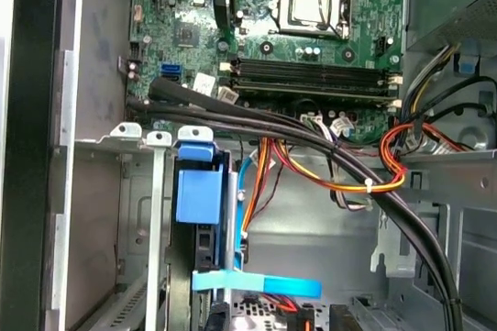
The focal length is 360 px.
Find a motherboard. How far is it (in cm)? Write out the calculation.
Position in the image: (287, 30)
Edges: (130, 36), (401, 47)
Size in pixels = sqrt((401 - 130)^2 + (47 - 36)^2) = 271 px
Real size ≈ 24.3 cm
Depth = focal length * real size / size in pixels = 360 * 24.3 / 271 = 32.3 cm
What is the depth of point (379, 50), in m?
0.324
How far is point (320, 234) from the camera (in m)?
0.343
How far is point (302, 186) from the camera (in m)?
0.343
